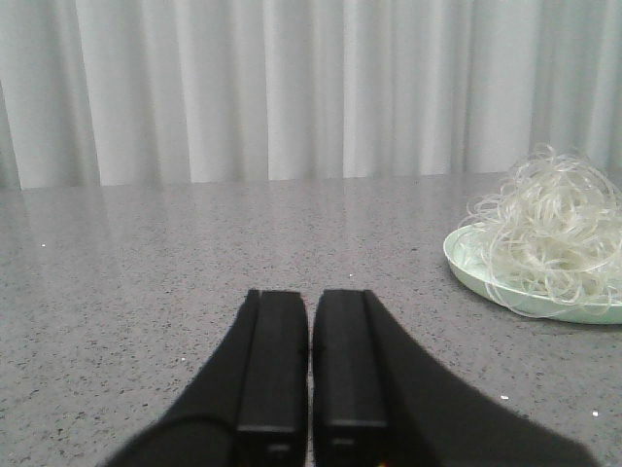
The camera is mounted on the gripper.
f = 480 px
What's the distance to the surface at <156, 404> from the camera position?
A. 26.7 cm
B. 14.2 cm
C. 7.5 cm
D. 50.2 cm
A
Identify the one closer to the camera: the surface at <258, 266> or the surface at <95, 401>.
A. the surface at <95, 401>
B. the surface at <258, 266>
A
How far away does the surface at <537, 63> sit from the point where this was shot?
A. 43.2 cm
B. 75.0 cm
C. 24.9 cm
B
